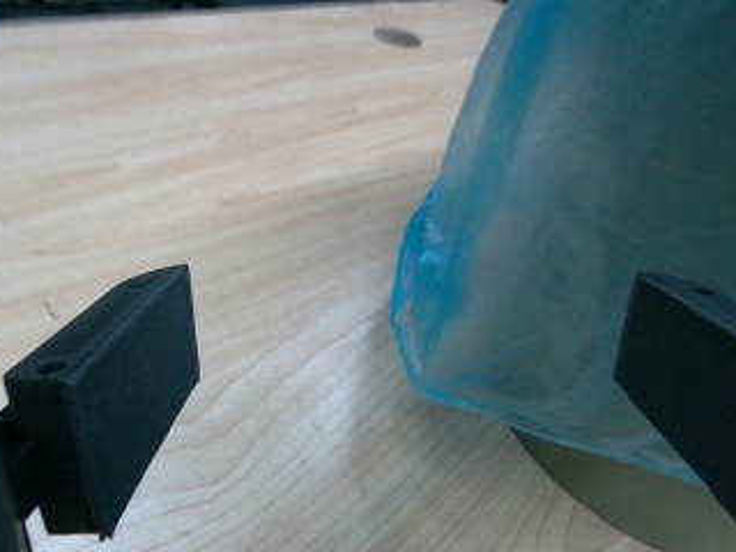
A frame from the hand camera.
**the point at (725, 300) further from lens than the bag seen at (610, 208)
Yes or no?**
No

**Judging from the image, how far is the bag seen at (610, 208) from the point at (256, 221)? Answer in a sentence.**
From the bag seen at (610, 208) to the point at (256, 221) it is 19 cm.

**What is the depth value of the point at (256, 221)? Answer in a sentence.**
The camera's distance to the point at (256, 221) comes out to 27 cm.

